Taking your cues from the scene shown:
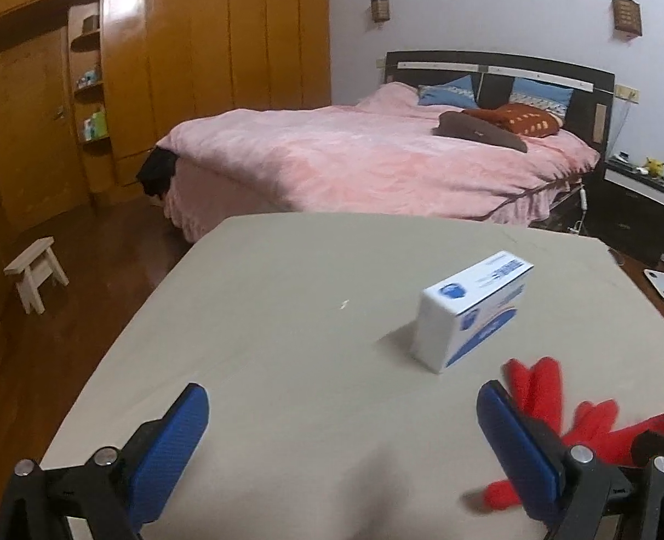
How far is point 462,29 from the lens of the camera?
195.1 centimetres

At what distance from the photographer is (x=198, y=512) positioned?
0.435 feet

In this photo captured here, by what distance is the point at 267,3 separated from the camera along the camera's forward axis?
2.424 m

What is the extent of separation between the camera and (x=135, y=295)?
4.159ft

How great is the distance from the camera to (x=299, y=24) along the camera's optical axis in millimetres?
2735

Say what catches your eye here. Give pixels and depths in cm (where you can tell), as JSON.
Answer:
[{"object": "bed", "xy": [375, 161], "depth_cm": 65.4}, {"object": "tall wooden wardrobe", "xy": [211, 41], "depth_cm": 233.2}, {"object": "nightstand", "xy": [633, 200]}, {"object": "wardrobe doors", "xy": [122, 13]}, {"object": "table", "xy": [287, 298], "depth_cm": 29.9}]

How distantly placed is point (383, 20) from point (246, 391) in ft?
10.755

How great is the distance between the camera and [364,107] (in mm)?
2289

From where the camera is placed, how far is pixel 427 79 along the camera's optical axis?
233.2 centimetres

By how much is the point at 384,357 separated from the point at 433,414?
0.194 feet

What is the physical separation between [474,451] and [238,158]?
774mm

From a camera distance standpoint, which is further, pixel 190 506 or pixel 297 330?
pixel 297 330

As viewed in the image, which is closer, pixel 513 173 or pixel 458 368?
pixel 458 368

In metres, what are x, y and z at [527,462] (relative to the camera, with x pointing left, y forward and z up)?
(-0.050, 0.065, -0.049)

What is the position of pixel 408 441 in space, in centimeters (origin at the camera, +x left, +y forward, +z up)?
(-4.4, 17.2, -9.8)

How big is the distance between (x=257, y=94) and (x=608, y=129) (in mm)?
2906

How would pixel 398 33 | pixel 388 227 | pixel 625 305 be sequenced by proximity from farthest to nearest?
pixel 398 33, pixel 388 227, pixel 625 305

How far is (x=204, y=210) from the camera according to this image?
1.099 metres
